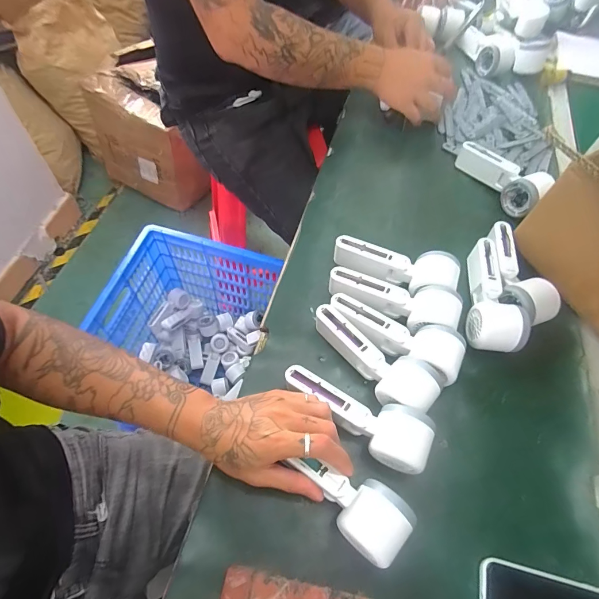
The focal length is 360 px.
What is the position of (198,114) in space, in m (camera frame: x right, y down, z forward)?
(-0.217, -0.389, 0.797)

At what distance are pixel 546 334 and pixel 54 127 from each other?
1.824 meters

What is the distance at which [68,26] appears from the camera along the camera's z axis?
1354 mm

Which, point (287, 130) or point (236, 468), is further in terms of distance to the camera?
point (287, 130)

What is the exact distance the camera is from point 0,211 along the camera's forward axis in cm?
120.4

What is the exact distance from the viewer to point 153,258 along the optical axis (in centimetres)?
101.4

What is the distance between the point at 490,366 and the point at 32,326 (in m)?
0.515

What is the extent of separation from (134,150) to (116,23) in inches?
37.49

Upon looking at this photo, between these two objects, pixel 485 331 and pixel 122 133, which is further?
pixel 122 133

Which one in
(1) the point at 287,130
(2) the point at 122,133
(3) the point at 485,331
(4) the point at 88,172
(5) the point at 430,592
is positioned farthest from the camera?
(4) the point at 88,172

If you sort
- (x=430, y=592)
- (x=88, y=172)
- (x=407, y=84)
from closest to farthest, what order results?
(x=430, y=592)
(x=407, y=84)
(x=88, y=172)

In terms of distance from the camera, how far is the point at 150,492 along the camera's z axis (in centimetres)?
47.1

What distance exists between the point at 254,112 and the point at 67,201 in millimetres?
1047

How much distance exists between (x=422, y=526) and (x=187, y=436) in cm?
25.7

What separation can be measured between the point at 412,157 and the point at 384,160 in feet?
0.183

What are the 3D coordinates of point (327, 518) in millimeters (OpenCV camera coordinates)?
(29, 228, 355)

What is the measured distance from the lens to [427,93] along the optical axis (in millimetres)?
665

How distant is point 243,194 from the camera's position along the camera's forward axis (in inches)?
33.14

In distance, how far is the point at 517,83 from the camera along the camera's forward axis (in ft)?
2.773

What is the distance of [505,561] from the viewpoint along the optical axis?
33.1 cm

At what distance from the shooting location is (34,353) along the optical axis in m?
0.340

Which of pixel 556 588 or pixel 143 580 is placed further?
pixel 143 580

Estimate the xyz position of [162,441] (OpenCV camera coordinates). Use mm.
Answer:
(-207, 217, 523)
